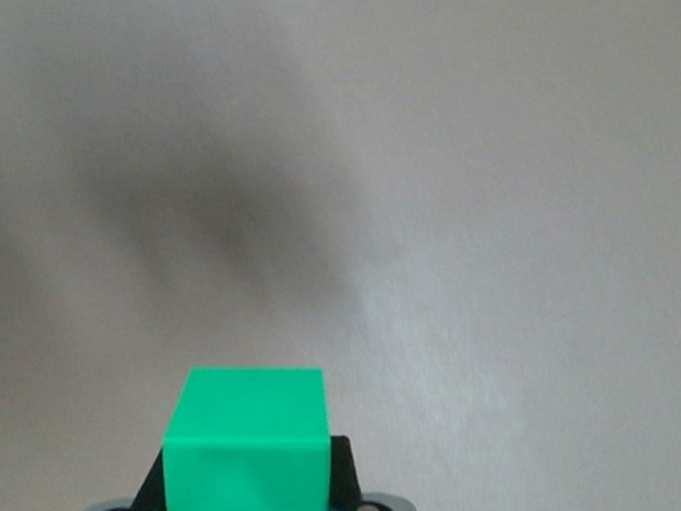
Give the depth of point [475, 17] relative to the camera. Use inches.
11.2 inches
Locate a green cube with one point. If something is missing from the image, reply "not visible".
[249, 472]
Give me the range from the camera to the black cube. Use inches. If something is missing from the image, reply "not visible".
not visible
